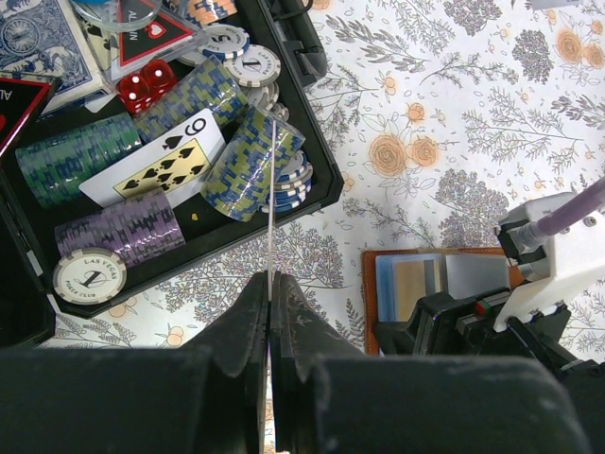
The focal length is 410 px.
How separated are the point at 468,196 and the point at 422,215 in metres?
0.06

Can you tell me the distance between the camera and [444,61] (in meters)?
0.42

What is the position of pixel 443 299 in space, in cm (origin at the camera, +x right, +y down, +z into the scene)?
(8.5, 4.4, 25.0)

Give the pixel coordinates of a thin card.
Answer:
[269, 208]

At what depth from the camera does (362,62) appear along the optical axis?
384 millimetres

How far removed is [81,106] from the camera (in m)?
0.24

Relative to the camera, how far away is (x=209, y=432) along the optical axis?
37mm

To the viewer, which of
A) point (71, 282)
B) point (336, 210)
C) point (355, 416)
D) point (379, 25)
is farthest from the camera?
point (379, 25)

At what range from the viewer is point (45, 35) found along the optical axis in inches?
8.98

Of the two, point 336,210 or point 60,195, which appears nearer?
point 60,195

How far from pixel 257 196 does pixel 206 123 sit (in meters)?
0.05

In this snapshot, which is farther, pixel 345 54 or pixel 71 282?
pixel 345 54

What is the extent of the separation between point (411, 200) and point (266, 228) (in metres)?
0.17

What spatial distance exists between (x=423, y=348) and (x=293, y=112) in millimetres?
185

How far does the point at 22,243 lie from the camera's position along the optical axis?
22.5cm

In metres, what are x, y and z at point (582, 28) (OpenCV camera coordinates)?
(0.331, -0.234, 0.497)

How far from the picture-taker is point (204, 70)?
244 mm

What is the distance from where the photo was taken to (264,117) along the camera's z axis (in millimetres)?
241

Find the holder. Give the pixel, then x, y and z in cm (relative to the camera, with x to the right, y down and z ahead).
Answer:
[435, 279], at (11.4, 4.5, 35.5)
